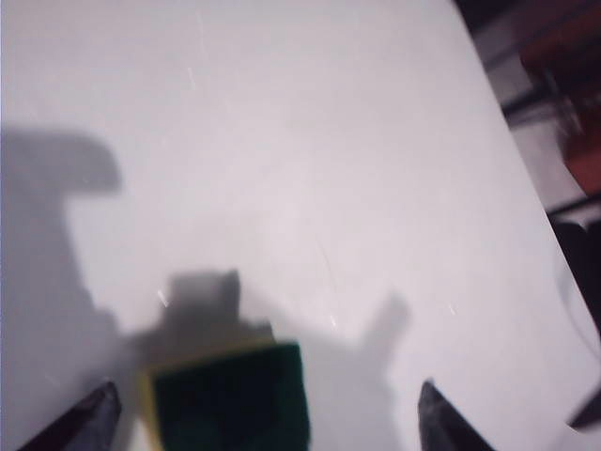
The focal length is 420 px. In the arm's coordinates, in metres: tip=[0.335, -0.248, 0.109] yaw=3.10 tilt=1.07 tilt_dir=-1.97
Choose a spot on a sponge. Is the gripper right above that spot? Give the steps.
Sponge: at (230, 404)
Going straight down, the gripper lands at: (157, 411)
Offset right in the picture ≈ 0.029 m
Offset up in the picture ≈ 0.004 m
Picture right, in the arm's axes = (cos(yaw), sin(yaw)) = (cos(3.10), sin(3.10)) = (-0.999, 0.042)
Picture up, in the arm's axes = (-sin(yaw), cos(yaw)) = (-0.042, -0.999)
Move = offset right * picture right + offset up * picture up = 0.029 * (-0.999, 0.042) + 0.004 * (-0.042, -0.999) = (-0.029, -0.003) m
New position = tip + move = (0.335, -0.248) + (-0.029, -0.003) = (0.306, -0.251) m
Length of the move = sqrt((-0.029)^2 + (-0.003)^2) = 0.029 m
Lined up (within 0.02 m)? 0.029 >= 0.02, so no
